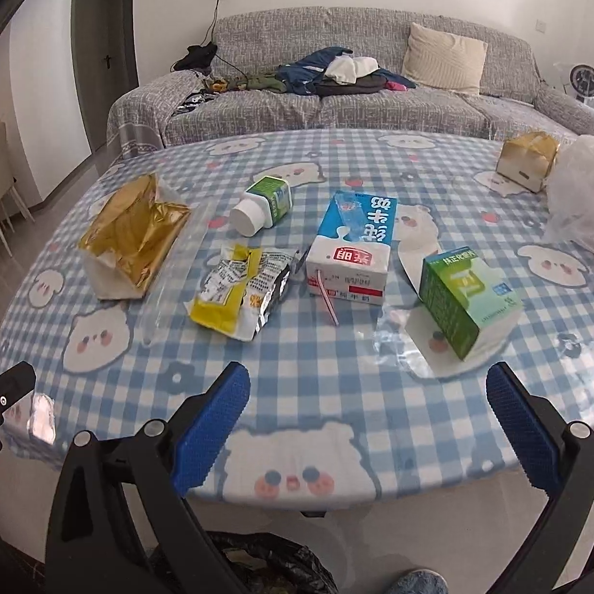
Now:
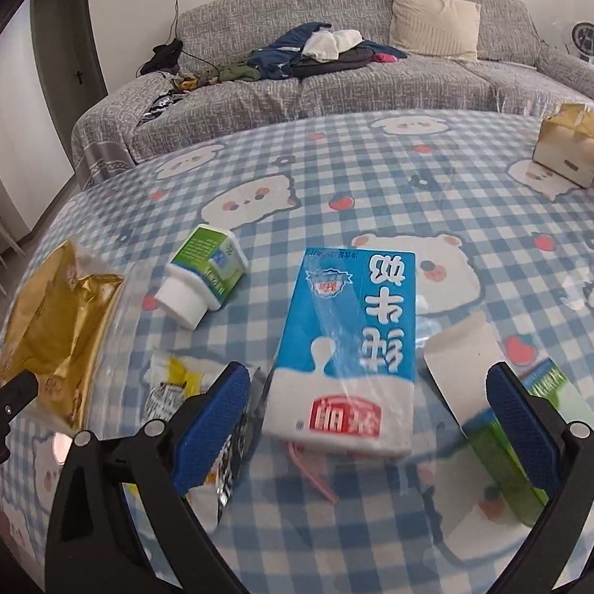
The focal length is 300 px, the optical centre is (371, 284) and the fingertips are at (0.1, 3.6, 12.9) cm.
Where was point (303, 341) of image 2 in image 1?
[332, 226]
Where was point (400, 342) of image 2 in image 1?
[384, 230]
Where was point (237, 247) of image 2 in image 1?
[289, 191]
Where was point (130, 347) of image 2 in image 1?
[197, 246]
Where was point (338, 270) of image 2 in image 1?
[353, 201]
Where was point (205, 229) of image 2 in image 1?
[270, 178]
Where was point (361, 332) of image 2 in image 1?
[364, 225]
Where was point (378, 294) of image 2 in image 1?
[374, 211]
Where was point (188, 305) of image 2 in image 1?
[255, 216]
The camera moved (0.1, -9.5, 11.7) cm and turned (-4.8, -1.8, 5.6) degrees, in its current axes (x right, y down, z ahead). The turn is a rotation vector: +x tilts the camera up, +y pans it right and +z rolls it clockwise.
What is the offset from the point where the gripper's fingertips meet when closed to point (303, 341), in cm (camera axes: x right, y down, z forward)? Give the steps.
Same point in image 1: (332, 226)
Lens distortion: small
With the camera's turn undone = (332, 226) rotated by (4.8, 1.8, -5.6) degrees = (334, 203)
Shift in y = 203 − 341 = -138 px
Pixels from centre = 203 − 284 = -81 px
Depth = (focal length × move down − pixels from centre × move ahead) / shift = (300 × (-9.5) − (-81) × 11.7) / (-138) = (-2850 − (-947.7)) / (-138) = -1902.3 / (-138) = 13.8 cm
Right of the camera = (x − centre x) × depth / focal length = (303 − 371) × 13.8 / 300 = -3.1 cm
Down from the camera = (y − centre y) × depth / focal length = (341 − 284) × 13.8 / 300 = 2.6 cm
Offset = (right, down, depth) − fingertips = (-3.1, 2.6, 13.8) − (0.1, 3.6, 12.9) = (-3.2, -1.0, 0.9) cm
Between the fingers? maybe
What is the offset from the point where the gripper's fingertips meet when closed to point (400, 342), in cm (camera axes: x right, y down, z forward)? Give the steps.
Same point in image 1: (384, 230)
Lens distortion: small
With the camera's turn undone = (384, 230) rotated by (4.8, 1.8, -5.6) degrees = (387, 202)
Shift in y = 202 − 342 = -140 px
Pixels from centre = 202 − 284 = -82 px
Depth = (focal length × move down − pixels from centre × move ahead) / shift = (300 × (-9.5) − (-82) × 11.7) / (-140) = (-2850 − (-959.4)) / (-140) = -1890.6 / (-140) = 13.5 cm
Right of the camera = (x − centre x) × depth / focal length = (400 − 371) × 13.5 / 300 = 1.3 cm
Down from the camera = (y − centre y) × depth / focal length = (342 − 284) × 13.5 / 300 = 2.6 cm
Offset = (right, down, depth) − fingertips = (1.3, 2.6, 13.5) − (0.1, 3.6, 12.9) = (1.2, -1.0, 0.6) cm
Between the fingers? maybe
